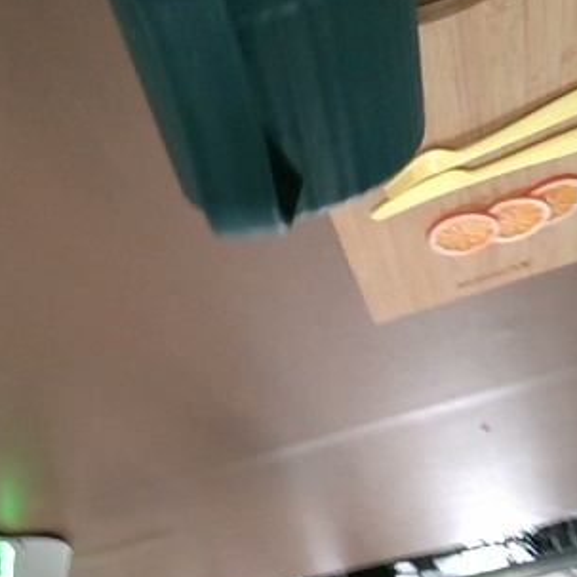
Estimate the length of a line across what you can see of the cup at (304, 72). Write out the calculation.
True size ≈ 6.8 cm
Endpoints: (141, 84), (419, 65)
Size in the image = √((419 − 141)² + (84 − 65)²) = 279 px
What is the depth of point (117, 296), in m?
0.666
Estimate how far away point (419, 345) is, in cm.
83.0
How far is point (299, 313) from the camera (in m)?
0.737
